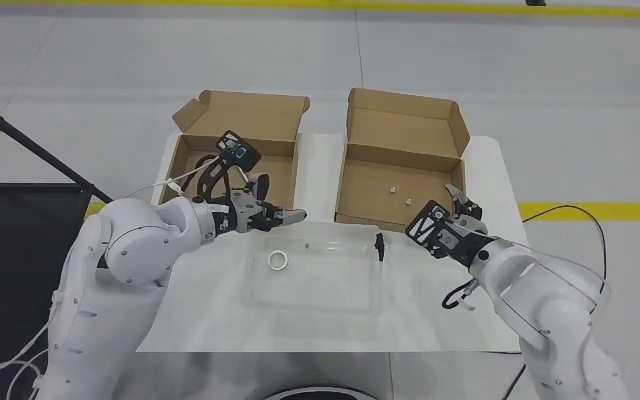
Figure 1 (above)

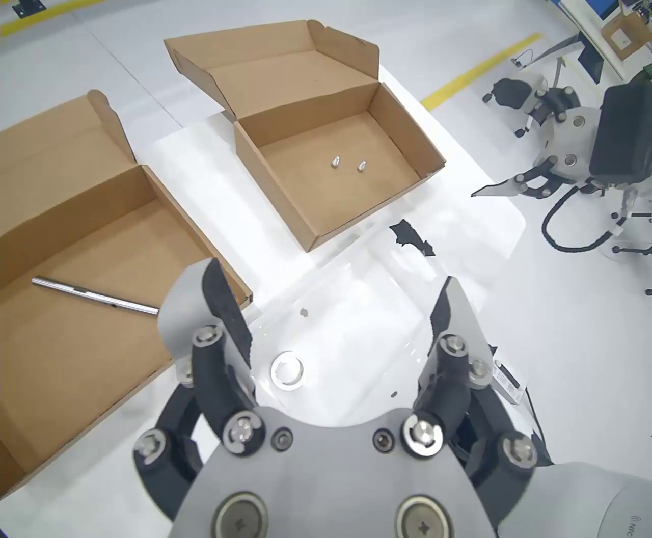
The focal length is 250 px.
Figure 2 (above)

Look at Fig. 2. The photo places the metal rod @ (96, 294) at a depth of 28.9 cm.
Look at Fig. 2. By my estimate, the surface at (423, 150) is 48.2 cm from the camera.
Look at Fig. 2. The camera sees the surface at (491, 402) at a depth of 7.8 cm.
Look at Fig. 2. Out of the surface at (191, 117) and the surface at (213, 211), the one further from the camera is the surface at (191, 117).
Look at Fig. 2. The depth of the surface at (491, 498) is 5.6 cm.
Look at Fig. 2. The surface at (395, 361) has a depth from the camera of 40.1 cm.
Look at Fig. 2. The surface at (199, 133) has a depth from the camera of 40.6 cm.
